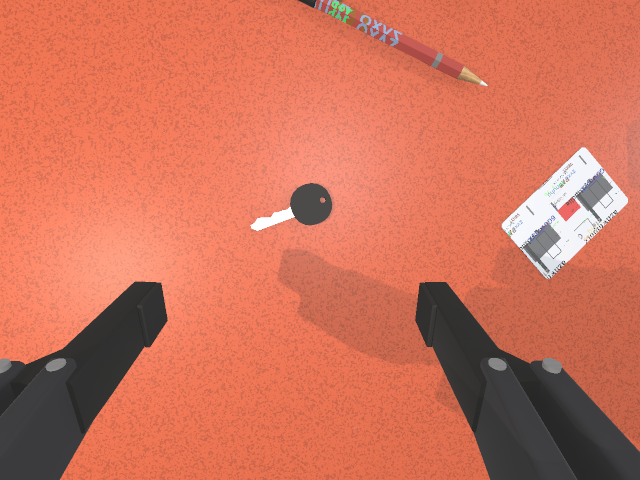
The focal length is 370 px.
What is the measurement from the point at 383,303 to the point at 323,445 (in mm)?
105

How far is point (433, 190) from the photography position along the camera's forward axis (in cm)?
25.7

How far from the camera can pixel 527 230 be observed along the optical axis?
0.26m

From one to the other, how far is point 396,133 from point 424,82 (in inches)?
1.62

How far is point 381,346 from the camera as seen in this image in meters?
0.26

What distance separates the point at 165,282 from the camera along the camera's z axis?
0.24 metres

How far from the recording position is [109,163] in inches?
9.38

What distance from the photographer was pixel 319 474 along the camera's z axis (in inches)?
9.92

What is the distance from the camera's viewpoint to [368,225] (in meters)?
0.25

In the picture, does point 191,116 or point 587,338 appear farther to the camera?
point 587,338

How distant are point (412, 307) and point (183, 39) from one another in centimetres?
23.7

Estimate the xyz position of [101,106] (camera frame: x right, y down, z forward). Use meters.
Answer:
(-0.141, -0.086, 0.237)

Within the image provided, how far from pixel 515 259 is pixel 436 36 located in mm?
167

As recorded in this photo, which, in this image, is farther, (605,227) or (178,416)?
(605,227)

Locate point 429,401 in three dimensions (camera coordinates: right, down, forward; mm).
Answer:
(77, 113, 258)

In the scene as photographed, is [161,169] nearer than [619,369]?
Yes

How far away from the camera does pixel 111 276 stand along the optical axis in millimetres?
239
